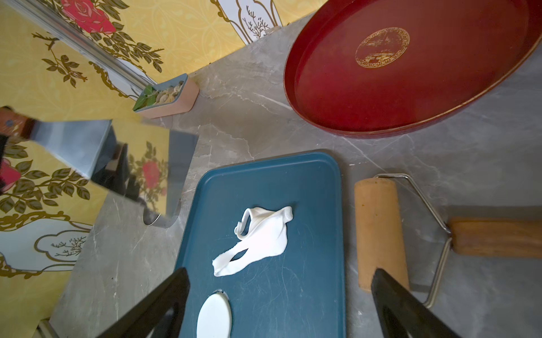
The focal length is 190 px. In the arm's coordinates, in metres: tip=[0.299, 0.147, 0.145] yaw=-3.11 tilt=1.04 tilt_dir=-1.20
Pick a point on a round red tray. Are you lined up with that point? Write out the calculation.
Round red tray: pixel (388, 64)
Spot straight below the gripper: (340, 279)
Offset right in the image: about 0.104 m
Offset up in the image: about 0.250 m
Image right, in the arm's axes = (cos(yaw), sin(yaw)) = (cos(-3.11), sin(-3.11)) = (-1.000, -0.032)
Image up, in the arm's axes = (-sin(yaw), cos(yaw)) = (0.032, -1.000)
Move = offset right * image right + offset up * image up = 0.104 * (-1.000, -0.032) + 0.250 * (0.032, -1.000) = (-0.096, -0.253) m
New position = tip + move = (0.299, 0.147) + (-0.096, -0.253) = (0.203, -0.106) m
Distance to move = sqrt((-0.096)^2 + (-0.253)^2) = 0.271 m
Lined up (within 0.02 m)? 0.271 >= 0.02, so no
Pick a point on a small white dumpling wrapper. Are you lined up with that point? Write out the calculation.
Small white dumpling wrapper: pixel (213, 326)
Spot straight below the gripper: (340, 279)
Offset right in the image: about -0.171 m
Offset up in the image: about -0.053 m
Image right, in the arm's axes = (cos(yaw), sin(yaw)) = (cos(-3.11), sin(-3.11)) = (-1.000, -0.032)
Image up, in the arm's axes = (-sin(yaw), cos(yaw)) = (0.032, -1.000)
Move = offset right * image right + offset up * image up = -0.171 * (-1.000, -0.032) + (-0.053) * (0.032, -1.000) = (0.169, 0.058) m
New position = tip + move = (0.299, 0.147) + (0.169, 0.058) = (0.468, 0.205) m
Distance to move = sqrt(0.169^2 + 0.058^2) = 0.179 m
Lined up (within 0.02 m)? 0.179 >= 0.02, so no
